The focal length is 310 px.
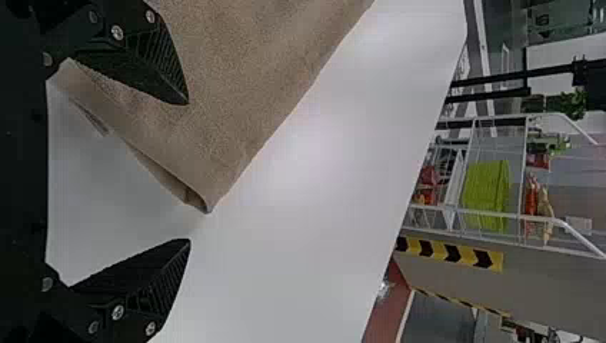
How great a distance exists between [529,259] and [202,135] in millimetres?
2210

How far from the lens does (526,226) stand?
148.2 cm

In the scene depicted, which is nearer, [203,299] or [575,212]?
[203,299]

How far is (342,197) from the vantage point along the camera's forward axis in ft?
1.494

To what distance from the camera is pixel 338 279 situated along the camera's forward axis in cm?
45.2

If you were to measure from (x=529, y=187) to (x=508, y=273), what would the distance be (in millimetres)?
826

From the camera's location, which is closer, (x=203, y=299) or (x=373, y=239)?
(x=203, y=299)

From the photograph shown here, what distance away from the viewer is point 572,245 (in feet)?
5.738

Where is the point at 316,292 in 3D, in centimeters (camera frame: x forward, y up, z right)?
(41.3, -16.3, 1.2)

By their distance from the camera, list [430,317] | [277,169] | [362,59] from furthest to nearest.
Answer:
[430,317]
[362,59]
[277,169]

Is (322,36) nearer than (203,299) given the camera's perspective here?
No

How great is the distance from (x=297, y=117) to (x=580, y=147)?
92.53 inches

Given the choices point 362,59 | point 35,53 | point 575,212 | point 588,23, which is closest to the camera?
point 35,53

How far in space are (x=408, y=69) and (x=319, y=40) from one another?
1.044ft

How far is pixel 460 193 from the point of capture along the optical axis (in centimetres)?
170.9

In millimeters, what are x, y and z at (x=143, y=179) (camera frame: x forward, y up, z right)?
(235, -7, -125)

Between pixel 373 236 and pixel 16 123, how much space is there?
50.3cm

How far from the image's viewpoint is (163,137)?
0.233 meters

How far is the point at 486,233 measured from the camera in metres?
1.782

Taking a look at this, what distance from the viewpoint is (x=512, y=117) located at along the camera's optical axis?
1.912 meters

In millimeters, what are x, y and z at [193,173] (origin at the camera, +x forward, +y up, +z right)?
(252, -3, -93)

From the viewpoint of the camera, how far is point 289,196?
0.365m

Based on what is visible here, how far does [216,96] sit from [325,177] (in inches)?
7.61
